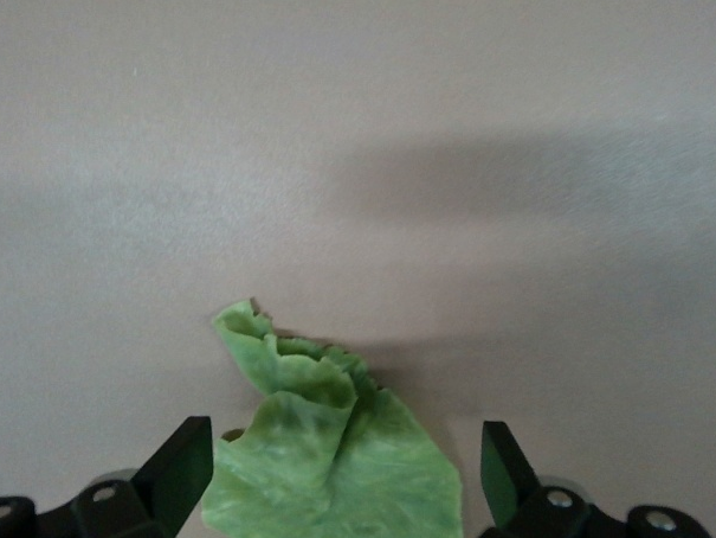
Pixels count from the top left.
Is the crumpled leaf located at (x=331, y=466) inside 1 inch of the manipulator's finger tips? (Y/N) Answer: N
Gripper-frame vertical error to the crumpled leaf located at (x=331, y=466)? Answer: down: 26 mm
